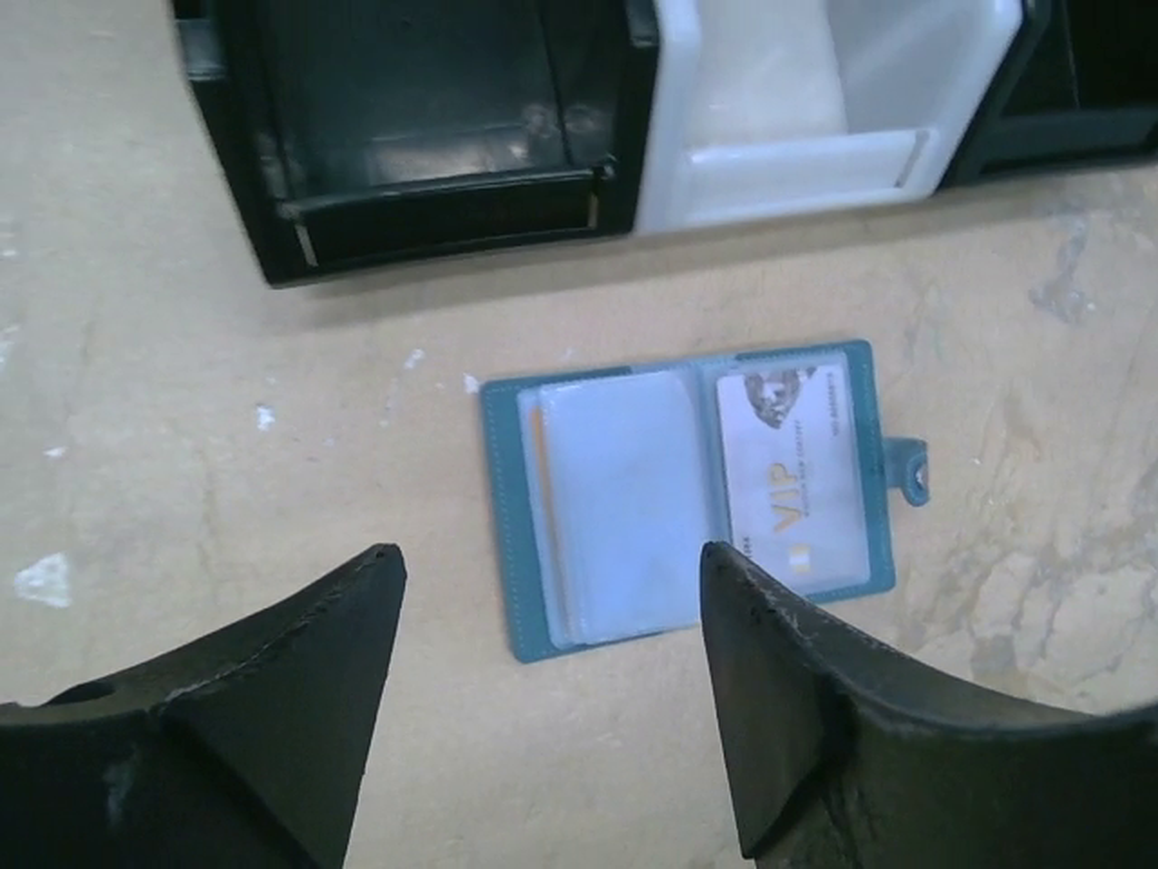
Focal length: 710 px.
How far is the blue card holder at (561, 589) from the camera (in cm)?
25.8
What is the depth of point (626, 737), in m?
0.274
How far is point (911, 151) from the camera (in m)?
0.250
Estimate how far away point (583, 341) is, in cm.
26.6
